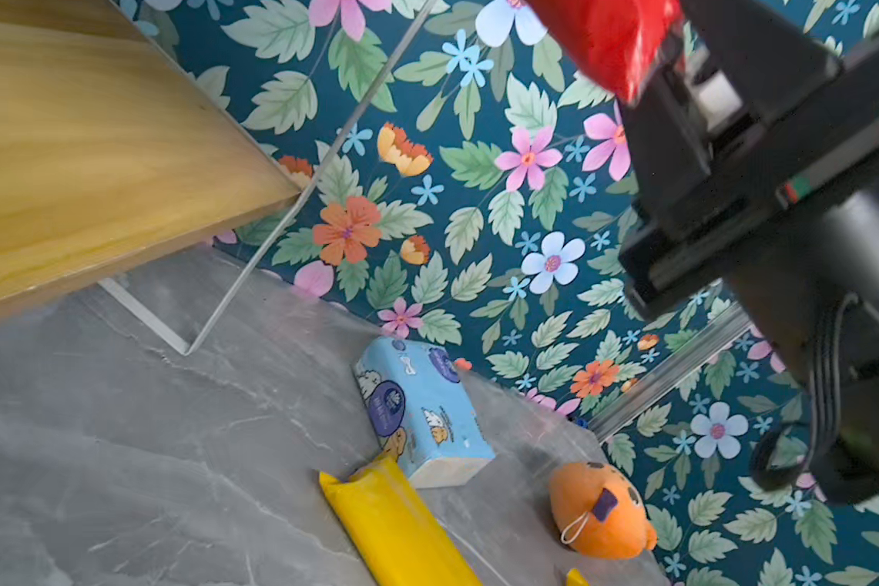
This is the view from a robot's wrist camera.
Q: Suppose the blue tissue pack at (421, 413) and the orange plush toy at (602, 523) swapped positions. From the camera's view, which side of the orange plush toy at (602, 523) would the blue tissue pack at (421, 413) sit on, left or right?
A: right
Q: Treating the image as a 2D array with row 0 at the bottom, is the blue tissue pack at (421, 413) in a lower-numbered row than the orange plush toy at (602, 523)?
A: no
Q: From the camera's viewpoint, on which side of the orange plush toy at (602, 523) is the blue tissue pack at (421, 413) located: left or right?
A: left
